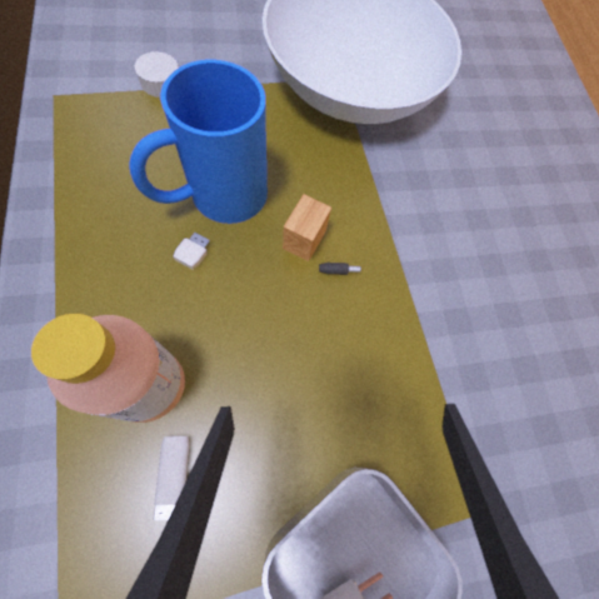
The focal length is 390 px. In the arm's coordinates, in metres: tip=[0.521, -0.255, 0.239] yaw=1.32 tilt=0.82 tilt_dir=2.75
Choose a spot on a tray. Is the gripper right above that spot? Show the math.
Tray: pixel (359, 545)
Going straight down, the gripper lands at: (308, 431)
Offset right in the image ≈ 0.035 m
Offset up in the image ≈ -0.074 m
Image right, in the arm's axes = (cos(yaw), sin(yaw)) = (cos(1.32), sin(1.32)) = (0.248, 0.969)
Image up, in the arm's axes = (-sin(yaw), cos(yaw)) = (-0.969, 0.248)
Move = offset right × image right + offset up × image up = 0.035 × (0.248, 0.969) + (-0.074) × (-0.969, 0.248) = (0.080, 0.016) m
New position = tip + move = (0.521, -0.255) + (0.080, 0.016) = (0.601, -0.239) m
Length of the move = √(0.080² + 0.016²) = 0.082 m
Lined up (within 0.02 m)? 0.082 ≥ 0.02, so no
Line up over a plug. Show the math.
Plug: pixel (170, 474)
Going straight down, the gripper lands at: (308, 431)
Offset right in the image ≈ -0.090 m
Offset up in the image ≈ -0.027 m
Image right, in the arm's axes = (cos(yaw), sin(yaw)) = (cos(1.32), sin(1.32)) = (0.248, 0.969)
Image up, in the arm's axes = (-sin(yaw), cos(yaw)) = (-0.969, 0.248)
Move = offset right × image right + offset up × image up = -0.090 × (0.248, 0.969) + (-0.027) × (-0.969, 0.248) = (0.004, -0.094) m
New position = tip + move = (0.521, -0.255) + (0.004, -0.094) = (0.525, -0.349) m
Length of the move = √(0.004² + (-0.094)²) = 0.094 m
Lined up already (within 0.02 m)? 0.094 ≥ 0.02, so no
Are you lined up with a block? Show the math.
Block: pixel (305, 228)
Going straight down, the gripper lands at: (308, 431)
Offset right in the image ≈ -0.006 m
Offset up in the image ≈ 0.149 m
Image right, in the arm's axes = (cos(yaw), sin(yaw)) = (cos(1.32), sin(1.32)) = (0.248, 0.969)
Image up, in the arm's axes = (-sin(yaw), cos(yaw)) = (-0.969, 0.248)
Move = offset right × image right + offset up × image up = -0.006 × (0.248, 0.969) + 0.149 × (-0.969, 0.248) = (-0.146, 0.031) m
New position = tip + move = (0.521, -0.255) + (-0.146, 0.031) = (0.375, -0.224) m
Length of the move = √((-0.146)² + 0.031²) = 0.149 m
Lined up (within 0.02 m)? 0.149 ≥ 0.02, so no
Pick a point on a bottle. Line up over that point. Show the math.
Bottle: pixel (108, 368)
Going straight down, the gripper lands at: (308, 431)
Offset right in the image ≈ -0.104 m
Offset up in the image ≈ 0.025 m
Image right, in the arm's axes = (cos(yaw), sin(yaw)) = (cos(1.32), sin(1.32)) = (0.248, 0.969)
Image up, in the arm's axes = (-sin(yaw), cos(yaw)) = (-0.969, 0.248)
Move = offset right × image right + offset up × image up = -0.104 × (0.248, 0.969) + 0.025 × (-0.969, 0.248) = (-0.050, -0.095) m
New position = tip + move = (0.521, -0.255) + (-0.050, -0.095) = (0.471, -0.350) m
Length of the move = √((-0.050)² + (-0.095)²) = 0.107 m
Lined up already (within 0.02 m)? 0.107 ≥ 0.02, so no
